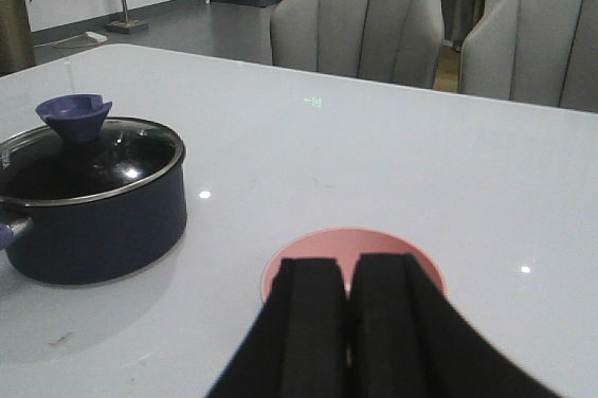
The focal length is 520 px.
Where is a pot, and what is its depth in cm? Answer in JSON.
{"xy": [92, 199], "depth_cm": 41.4}
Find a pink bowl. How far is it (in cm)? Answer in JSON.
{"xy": [342, 243], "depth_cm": 43.7}
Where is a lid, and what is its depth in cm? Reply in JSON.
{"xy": [48, 170], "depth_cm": 44.0}
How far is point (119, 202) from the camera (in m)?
0.422
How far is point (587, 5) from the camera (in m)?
1.158
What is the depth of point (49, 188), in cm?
42.4
